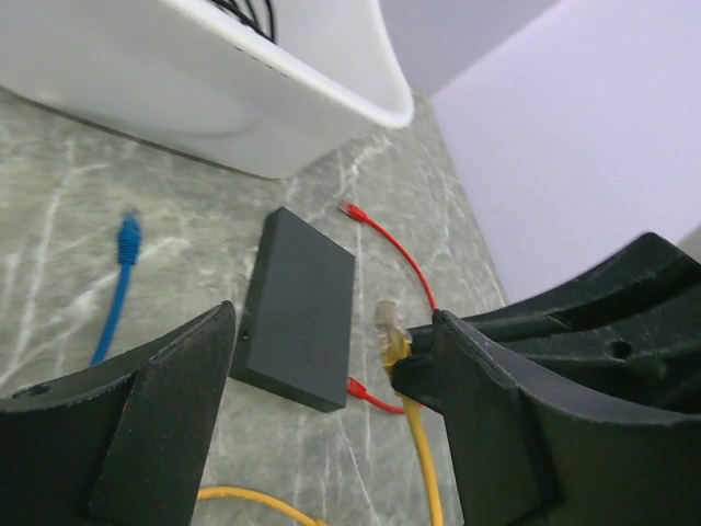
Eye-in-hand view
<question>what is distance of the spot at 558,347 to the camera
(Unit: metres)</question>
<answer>0.153m</answer>
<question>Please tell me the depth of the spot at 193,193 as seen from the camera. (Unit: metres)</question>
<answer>0.356m</answer>
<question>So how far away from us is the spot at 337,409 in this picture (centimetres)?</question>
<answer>35.5cm</answer>
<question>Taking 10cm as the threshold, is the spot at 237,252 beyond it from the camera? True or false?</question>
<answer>true</answer>
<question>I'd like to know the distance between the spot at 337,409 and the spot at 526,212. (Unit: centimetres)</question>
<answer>60.8cm</answer>
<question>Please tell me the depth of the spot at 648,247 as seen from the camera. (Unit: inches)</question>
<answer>6.8in</answer>
